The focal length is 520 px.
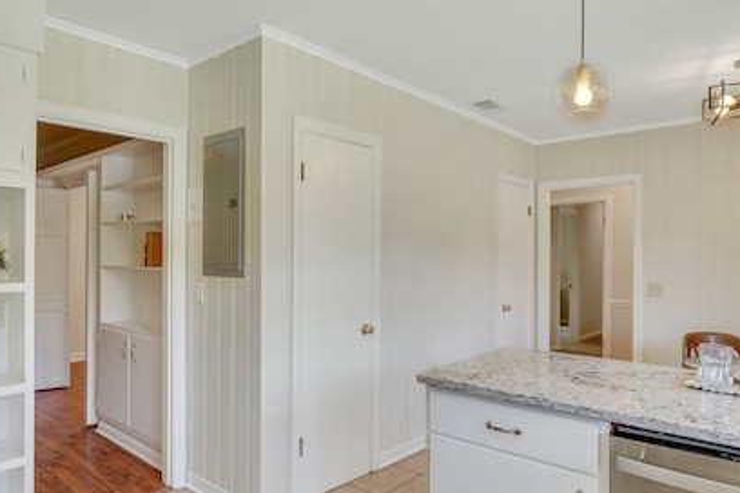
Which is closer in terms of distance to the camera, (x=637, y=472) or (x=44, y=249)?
(x=637, y=472)

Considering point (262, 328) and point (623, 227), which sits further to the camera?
point (623, 227)

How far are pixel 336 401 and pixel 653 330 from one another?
3080mm

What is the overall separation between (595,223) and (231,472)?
7.07 meters

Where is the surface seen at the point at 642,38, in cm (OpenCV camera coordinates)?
(144, -110, 292)

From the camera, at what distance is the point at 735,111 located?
3.25 meters

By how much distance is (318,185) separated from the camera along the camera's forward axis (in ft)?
9.45

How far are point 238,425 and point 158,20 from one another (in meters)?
2.08

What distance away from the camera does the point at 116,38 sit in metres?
2.65

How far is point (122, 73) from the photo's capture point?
270 centimetres

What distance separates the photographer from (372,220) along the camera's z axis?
324 centimetres

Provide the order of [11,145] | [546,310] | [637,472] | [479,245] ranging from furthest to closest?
[546,310] > [479,245] > [11,145] > [637,472]

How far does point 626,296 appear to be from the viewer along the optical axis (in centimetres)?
648

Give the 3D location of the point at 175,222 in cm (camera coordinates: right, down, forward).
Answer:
(-115, -14, 294)

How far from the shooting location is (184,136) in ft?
9.78

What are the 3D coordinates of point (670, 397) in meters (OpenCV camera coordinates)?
(0.93, 0.47, 1.70)

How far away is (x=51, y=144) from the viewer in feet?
16.0

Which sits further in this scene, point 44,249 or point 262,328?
point 44,249

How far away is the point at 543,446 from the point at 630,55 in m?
2.47

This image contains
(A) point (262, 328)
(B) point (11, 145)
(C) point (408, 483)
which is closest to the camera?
(B) point (11, 145)

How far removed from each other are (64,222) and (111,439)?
104 inches

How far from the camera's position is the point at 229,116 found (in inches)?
109

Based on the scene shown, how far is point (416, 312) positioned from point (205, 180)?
1.70 meters
